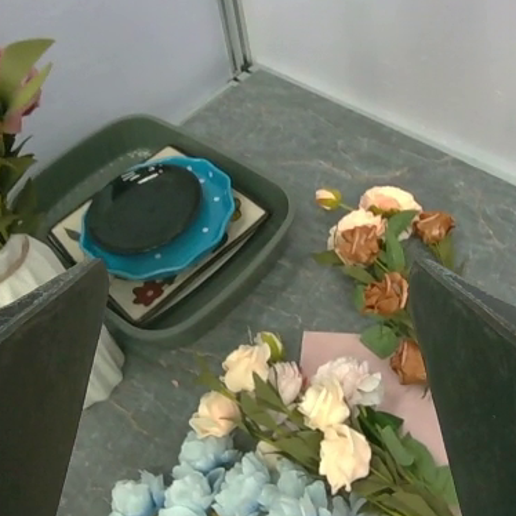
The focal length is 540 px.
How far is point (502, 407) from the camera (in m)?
0.09
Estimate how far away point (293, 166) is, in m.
0.77
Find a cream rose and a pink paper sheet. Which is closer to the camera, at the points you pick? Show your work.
Cream rose: pixel (344, 458), depth ≈ 41.1 cm
Pink paper sheet: pixel (406, 400), depth ≈ 52.4 cm
Depths: 41.1 < 52.4
Closer: cream rose
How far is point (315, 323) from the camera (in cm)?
59.6
